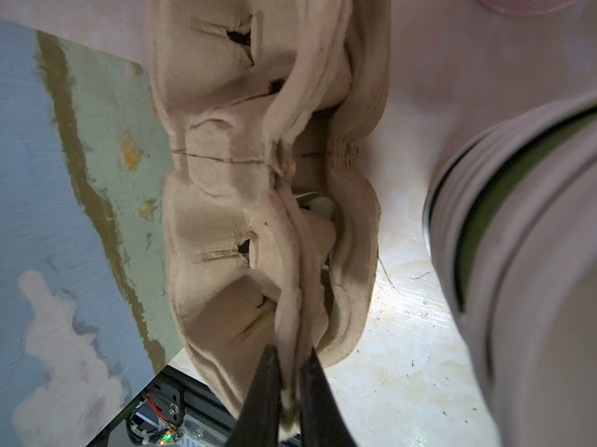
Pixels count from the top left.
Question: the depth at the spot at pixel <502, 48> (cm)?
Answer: The camera is 17.6 cm from the spot at pixel <502, 48>.

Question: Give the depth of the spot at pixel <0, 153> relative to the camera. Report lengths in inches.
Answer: The camera is 4.2 in from the spot at pixel <0, 153>.

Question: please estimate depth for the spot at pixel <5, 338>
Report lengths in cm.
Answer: The depth is 11.2 cm.

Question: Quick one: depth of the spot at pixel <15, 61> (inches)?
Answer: I'd say 4.3 in.

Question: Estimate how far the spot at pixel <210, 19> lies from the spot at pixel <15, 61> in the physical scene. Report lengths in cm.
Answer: Estimated: 9.4 cm.

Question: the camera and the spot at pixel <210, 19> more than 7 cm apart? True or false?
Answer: True

